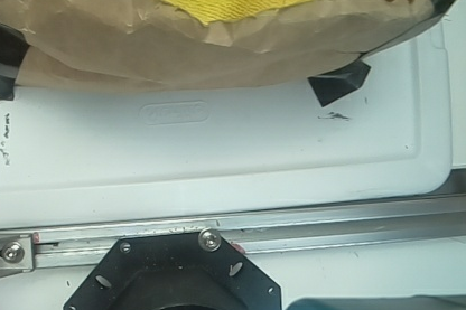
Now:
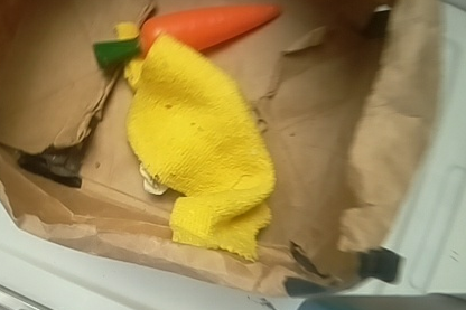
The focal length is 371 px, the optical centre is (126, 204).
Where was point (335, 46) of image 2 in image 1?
out of view
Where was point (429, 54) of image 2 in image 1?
out of view
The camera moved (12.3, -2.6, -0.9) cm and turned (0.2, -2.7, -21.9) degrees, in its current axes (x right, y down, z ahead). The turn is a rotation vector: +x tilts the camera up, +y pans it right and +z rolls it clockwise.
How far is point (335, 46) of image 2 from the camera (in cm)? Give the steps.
Match in image 1: out of view, so can't triangulate
Depth ≈ 24.7 cm
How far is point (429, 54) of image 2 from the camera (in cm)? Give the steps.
Match in image 1: out of view, so can't triangulate
Depth ≈ 12.6 cm
